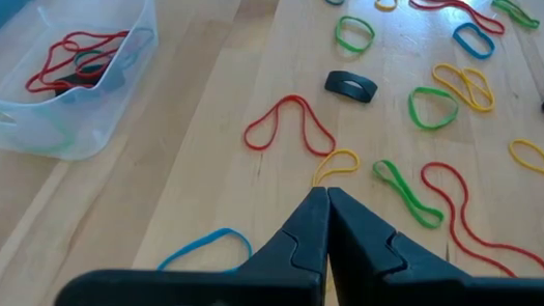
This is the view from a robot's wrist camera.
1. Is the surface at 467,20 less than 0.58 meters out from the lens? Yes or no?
yes
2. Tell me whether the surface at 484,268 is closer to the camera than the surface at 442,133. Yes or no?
yes
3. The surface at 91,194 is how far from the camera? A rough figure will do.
0.27 meters
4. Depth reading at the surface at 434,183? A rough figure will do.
0.30 meters
